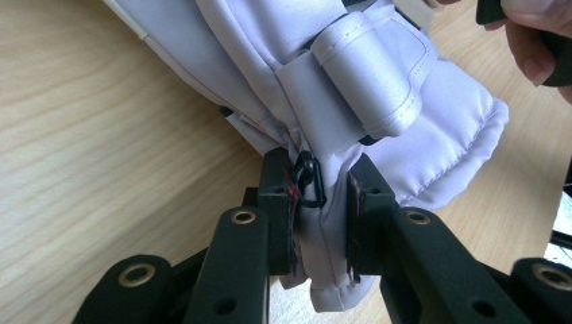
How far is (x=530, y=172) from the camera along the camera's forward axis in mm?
233

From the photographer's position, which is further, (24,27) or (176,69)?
(24,27)

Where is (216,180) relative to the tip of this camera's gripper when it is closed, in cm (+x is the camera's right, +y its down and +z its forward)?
(-4.2, 0.2, 2.1)

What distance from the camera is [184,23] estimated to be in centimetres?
8.7

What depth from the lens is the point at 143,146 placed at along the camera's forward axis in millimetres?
127

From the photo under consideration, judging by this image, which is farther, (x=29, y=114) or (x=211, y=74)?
(x=29, y=114)

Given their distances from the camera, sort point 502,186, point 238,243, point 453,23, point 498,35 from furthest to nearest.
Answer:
point 498,35 > point 453,23 > point 502,186 > point 238,243

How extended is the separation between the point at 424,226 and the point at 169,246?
0.09 metres

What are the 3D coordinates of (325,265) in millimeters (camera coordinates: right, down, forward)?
(13, 32, 91)

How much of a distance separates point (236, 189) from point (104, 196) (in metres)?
0.05

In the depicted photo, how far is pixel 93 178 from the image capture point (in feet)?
0.38

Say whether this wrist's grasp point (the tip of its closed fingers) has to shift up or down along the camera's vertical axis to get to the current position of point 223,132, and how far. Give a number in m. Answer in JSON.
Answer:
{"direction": "up", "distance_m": 0.021}

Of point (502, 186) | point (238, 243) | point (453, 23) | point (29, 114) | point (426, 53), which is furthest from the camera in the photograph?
point (453, 23)

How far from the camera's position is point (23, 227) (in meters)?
0.10

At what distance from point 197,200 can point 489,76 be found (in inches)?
11.16

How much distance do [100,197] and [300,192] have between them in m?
0.08

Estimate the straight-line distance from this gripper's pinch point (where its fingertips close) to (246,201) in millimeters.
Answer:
34

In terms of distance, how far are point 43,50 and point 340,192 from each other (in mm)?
140

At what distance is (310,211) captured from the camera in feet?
0.29

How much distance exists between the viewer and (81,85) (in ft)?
0.41

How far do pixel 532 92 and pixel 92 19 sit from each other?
14.50 inches

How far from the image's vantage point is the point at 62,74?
12.5cm

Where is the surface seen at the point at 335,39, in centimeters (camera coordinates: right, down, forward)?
(1.3, -3.0, 7.2)

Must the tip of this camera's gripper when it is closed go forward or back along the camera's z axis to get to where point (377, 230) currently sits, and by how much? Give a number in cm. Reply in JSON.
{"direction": "back", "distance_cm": 3.4}

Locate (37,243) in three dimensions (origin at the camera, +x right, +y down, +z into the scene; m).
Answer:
(-0.086, 0.028, 0.100)

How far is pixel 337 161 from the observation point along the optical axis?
0.286 ft

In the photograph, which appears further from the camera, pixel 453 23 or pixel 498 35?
pixel 498 35
